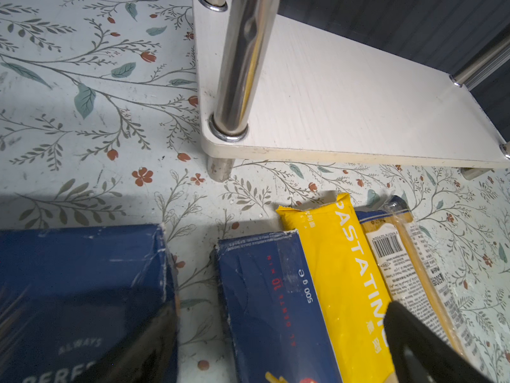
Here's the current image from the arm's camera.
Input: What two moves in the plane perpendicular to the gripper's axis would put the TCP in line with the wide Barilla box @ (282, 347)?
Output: right 0.3 cm, down 5.8 cm
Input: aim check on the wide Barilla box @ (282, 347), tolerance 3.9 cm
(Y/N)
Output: N
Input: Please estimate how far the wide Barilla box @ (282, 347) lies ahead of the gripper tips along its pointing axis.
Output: 2.0 cm
